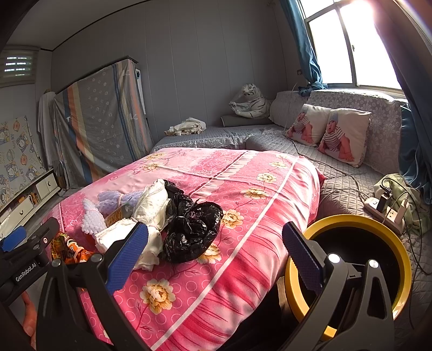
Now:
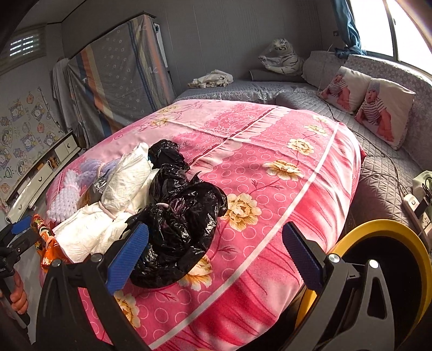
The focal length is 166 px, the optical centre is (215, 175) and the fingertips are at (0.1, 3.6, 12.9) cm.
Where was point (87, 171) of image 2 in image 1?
[107, 199]
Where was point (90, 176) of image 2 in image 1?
[110, 204]
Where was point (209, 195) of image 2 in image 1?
[212, 206]
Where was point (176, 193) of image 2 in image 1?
[188, 210]
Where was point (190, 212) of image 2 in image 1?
[203, 216]
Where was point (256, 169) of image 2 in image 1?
[236, 195]
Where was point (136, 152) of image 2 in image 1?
[157, 184]
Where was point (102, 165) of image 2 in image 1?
[122, 195]
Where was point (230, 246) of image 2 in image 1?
[228, 236]
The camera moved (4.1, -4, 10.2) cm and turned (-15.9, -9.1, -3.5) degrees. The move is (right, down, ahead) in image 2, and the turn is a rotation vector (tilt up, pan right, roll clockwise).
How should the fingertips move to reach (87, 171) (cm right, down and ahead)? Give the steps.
In image 1: (107, 199)
Lens distortion: too large to triangulate
Depth ≈ 21.6 cm
Right of the camera ≈ -21.3 cm
Down from the camera ≈ -0.7 cm
Offset = (right, down, depth) - fingertips = (-21.3, -0.7, 21.6) - (0.1, 3.6, 12.9) = (-21.4, -4.3, 8.7) cm
Is that point where the fingertips would close? no
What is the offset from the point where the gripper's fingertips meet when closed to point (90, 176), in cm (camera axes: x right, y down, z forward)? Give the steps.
In image 1: (110, 204)
Lens distortion: too large to triangulate
Depth ≈ 21.4 cm
Right of the camera ≈ -20.4 cm
Down from the camera ≈ 0.2 cm
Offset = (right, down, depth) - fingertips = (-20.4, 0.2, 21.4) - (0.1, 3.6, 12.9) = (-20.5, -3.4, 8.5) cm
Is that point where the fingertips would close? no
